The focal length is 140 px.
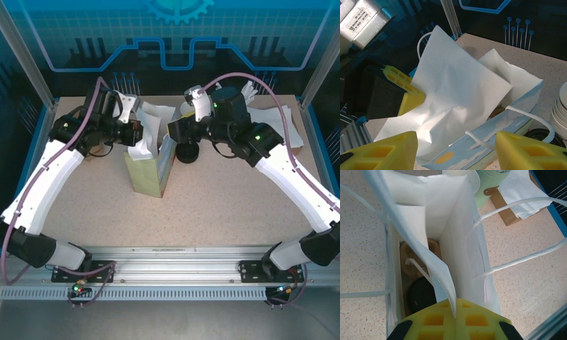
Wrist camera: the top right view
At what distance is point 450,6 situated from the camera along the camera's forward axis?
0.724m

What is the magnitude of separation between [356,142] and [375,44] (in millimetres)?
426

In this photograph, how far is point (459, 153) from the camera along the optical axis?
207mm

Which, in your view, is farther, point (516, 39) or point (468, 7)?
point (468, 7)

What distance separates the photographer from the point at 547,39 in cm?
49.5

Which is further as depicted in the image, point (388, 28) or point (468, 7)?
point (468, 7)

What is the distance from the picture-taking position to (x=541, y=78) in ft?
1.611

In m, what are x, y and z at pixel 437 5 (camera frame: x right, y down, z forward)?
(-0.083, -0.414, 0.704)

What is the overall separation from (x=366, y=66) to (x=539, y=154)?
6.78 inches

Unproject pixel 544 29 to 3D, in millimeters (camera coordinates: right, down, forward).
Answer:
(316, -199, 479)

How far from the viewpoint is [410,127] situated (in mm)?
212

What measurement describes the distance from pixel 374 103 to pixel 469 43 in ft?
2.158

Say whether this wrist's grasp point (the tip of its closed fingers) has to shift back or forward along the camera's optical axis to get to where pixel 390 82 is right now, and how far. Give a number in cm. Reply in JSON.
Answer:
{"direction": "forward", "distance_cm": 5.6}

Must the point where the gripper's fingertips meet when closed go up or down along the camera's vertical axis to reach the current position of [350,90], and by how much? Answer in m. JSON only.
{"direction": "up", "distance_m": 0.031}

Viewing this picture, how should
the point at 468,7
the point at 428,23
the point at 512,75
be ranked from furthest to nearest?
the point at 428,23, the point at 468,7, the point at 512,75

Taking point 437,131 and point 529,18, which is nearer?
point 437,131

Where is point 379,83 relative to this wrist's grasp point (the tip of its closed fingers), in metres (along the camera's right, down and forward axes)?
(-0.078, -0.038, 0.049)

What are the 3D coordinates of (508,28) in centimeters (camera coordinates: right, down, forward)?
(22.9, -24.5, 57.9)

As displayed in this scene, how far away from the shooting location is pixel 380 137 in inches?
7.92

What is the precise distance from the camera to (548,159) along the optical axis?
57 mm

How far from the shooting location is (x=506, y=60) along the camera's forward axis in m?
0.587

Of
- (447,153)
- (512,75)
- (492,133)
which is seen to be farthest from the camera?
(512,75)

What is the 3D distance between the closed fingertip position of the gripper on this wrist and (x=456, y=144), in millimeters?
102

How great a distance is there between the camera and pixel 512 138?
7.8cm

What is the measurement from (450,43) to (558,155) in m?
0.158

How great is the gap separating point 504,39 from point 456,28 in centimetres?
30.7

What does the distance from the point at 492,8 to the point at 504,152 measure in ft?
2.040
